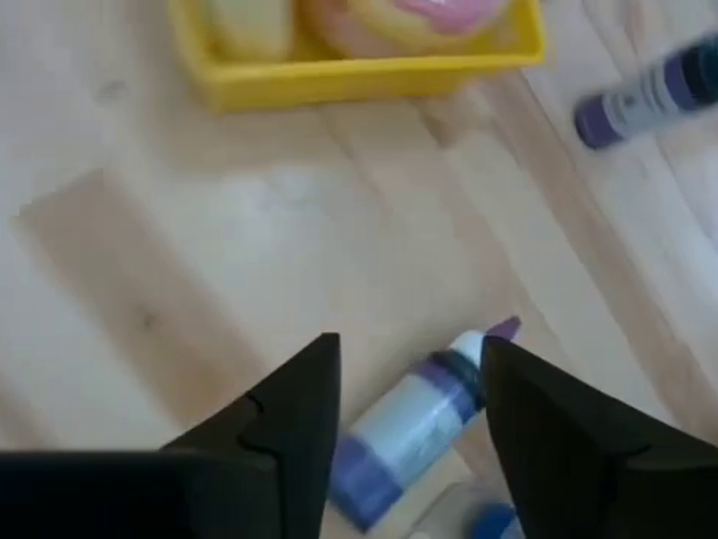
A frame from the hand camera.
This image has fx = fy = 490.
which one closer to camera, the surface at (344, 366) or the surface at (578, 186)? the surface at (344, 366)
which one closer to camera, the surface at (352, 313) or the surface at (467, 26)? the surface at (467, 26)
which one closer to camera, the surface at (521, 29) or the surface at (696, 403)? the surface at (521, 29)
